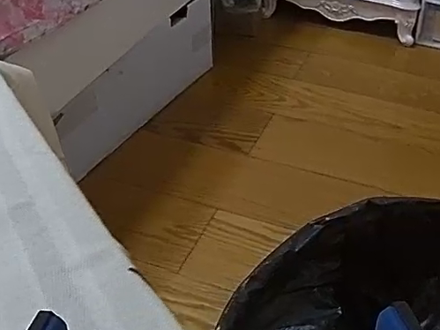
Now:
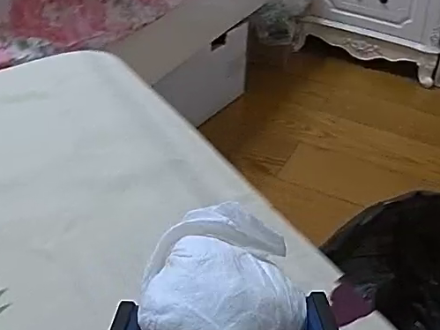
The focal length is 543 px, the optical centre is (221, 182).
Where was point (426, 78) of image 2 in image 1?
[406, 36]
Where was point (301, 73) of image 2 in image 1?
[272, 40]
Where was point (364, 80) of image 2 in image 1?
[340, 43]
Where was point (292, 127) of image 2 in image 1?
[264, 99]
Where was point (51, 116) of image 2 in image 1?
out of view
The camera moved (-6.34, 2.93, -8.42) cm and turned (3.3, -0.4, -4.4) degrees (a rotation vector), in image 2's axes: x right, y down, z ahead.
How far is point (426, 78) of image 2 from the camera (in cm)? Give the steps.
Match in image 1: (406, 36)
Lens distortion: too large to triangulate
Depth ≈ 177.9 cm
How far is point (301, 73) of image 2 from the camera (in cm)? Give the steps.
Match in image 1: (272, 40)
Lens distortion: small
Without the rotation = (272, 40) rotated by (-3.3, 0.4, 4.4) degrees = (285, 77)
Disparity in x = 285 - 301 = -16 px
Pixels from centre = 285 - 221 = 64 px
Depth = (focal length * move right - pixels from centre * move ahead) / disparity = (543 * (-6.34) - 64 * (-8.42)) / (-16) = (-3442.62 - (-538.88)) / (-16) = -2903.74 / (-16) = 181.5 cm
